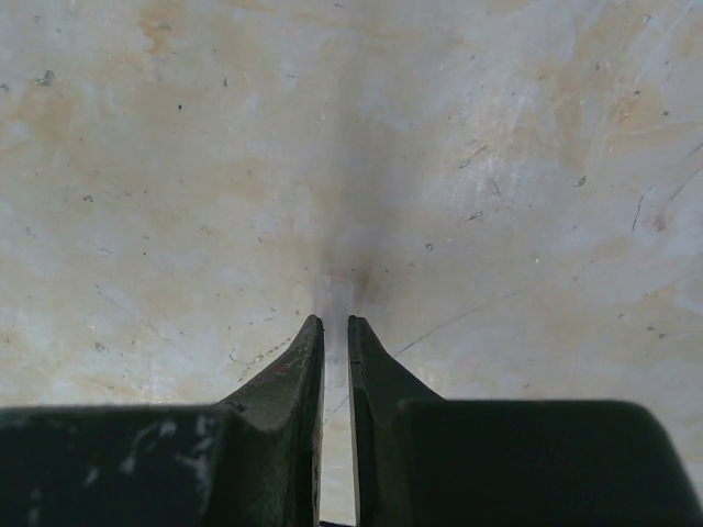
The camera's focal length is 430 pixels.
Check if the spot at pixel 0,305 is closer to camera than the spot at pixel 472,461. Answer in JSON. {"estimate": false}
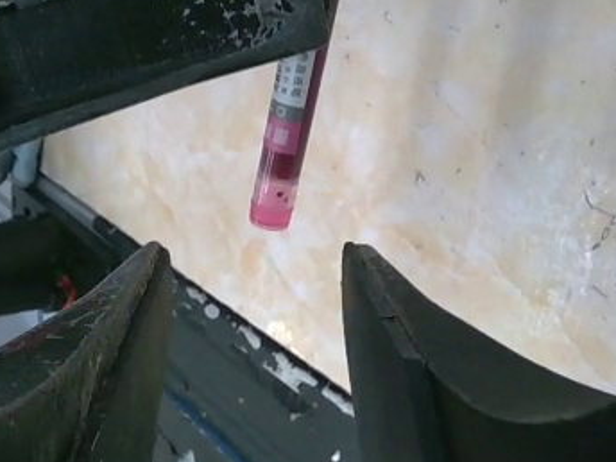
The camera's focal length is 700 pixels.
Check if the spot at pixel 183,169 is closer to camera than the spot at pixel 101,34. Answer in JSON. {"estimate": false}
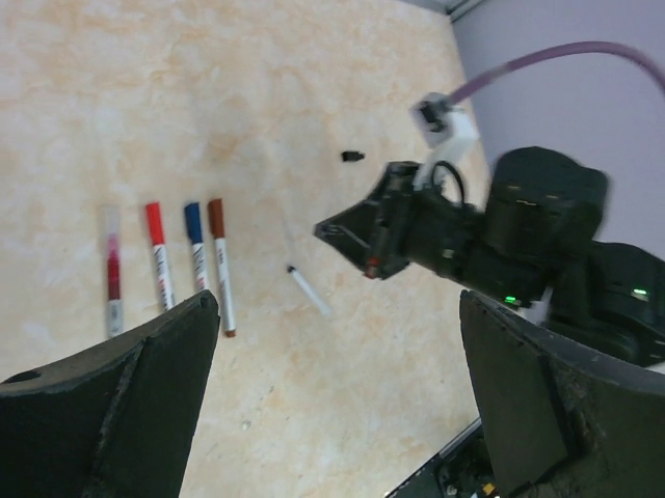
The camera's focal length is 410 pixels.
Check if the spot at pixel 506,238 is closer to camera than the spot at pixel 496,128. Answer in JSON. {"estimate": true}
